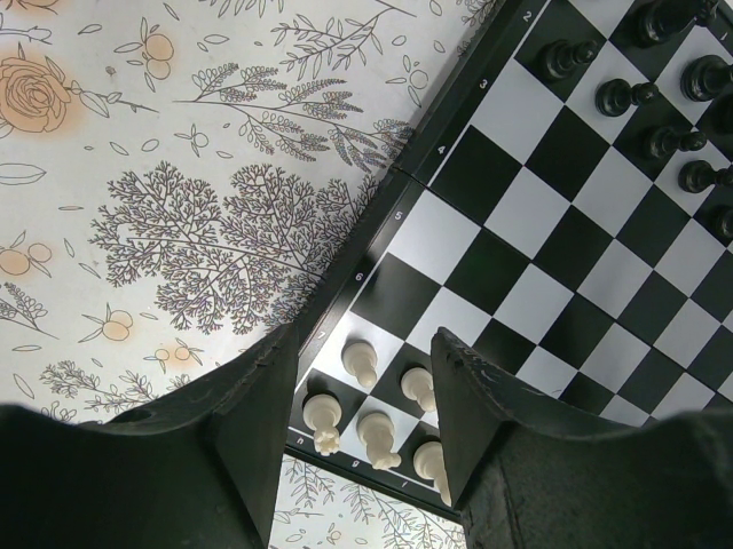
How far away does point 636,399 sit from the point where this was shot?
25.0 cm

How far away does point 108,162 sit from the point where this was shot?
18.0 cm

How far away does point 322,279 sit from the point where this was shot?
21.1 cm

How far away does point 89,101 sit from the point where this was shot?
17.3 cm

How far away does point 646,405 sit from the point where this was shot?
25.3 cm

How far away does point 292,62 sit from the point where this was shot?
18.4 cm

